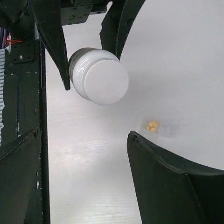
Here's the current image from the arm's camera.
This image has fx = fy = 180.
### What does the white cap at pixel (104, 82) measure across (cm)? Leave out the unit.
3.7

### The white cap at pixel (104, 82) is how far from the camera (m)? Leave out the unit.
0.148

